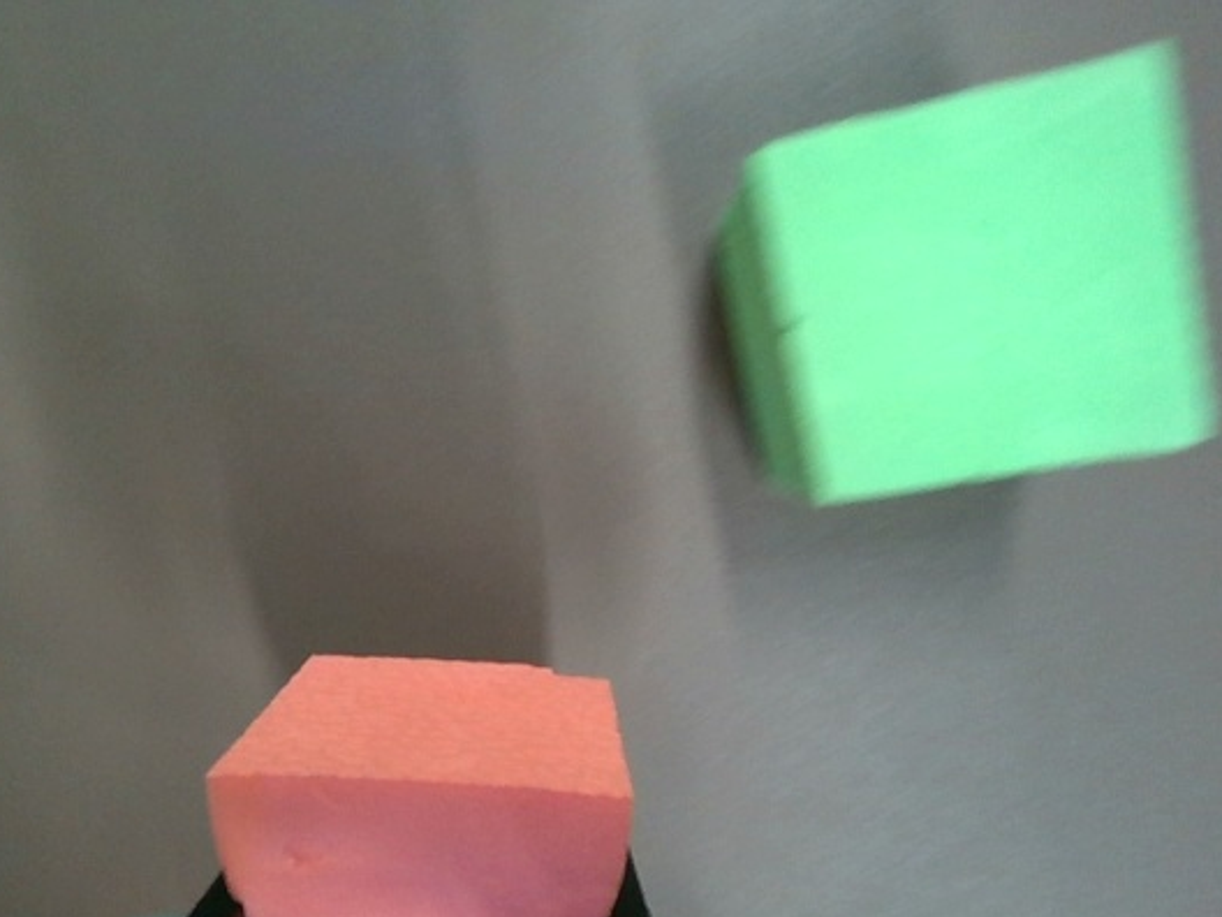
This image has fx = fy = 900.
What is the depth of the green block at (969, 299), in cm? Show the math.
Actual span ≈ 5.9 cm
Opposite edges: (938, 99), (997, 474)
Span in the image = √((997 − 938)² + (474 − 99)²) = 380 px
Depth = focal length × actual span ÷ span in the image = 900 × 5.9 ÷ 380 = 14.0 cm
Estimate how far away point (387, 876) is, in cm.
12.3
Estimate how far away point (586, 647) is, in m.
0.219
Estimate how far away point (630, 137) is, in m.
0.199
